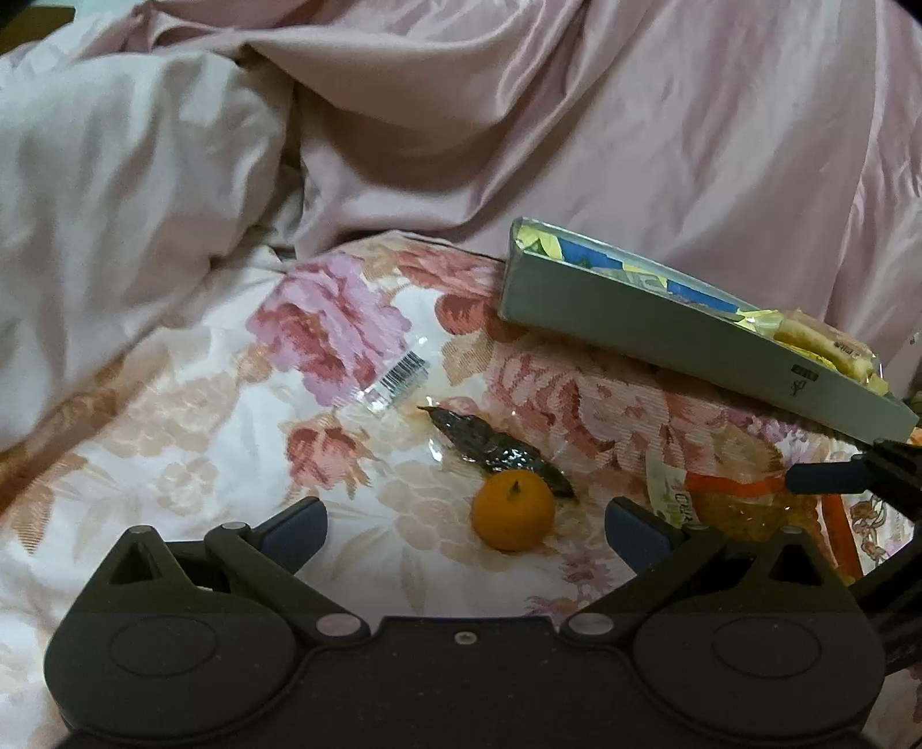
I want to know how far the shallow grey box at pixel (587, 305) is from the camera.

Close to 19.5 cm.

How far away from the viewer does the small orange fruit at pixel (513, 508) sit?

It's roughly 17.0 cm from the lens.

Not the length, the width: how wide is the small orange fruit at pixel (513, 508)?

Maybe 3.5 cm.

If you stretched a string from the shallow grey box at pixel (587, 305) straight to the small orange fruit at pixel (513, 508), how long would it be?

Close to 10.0 cm.

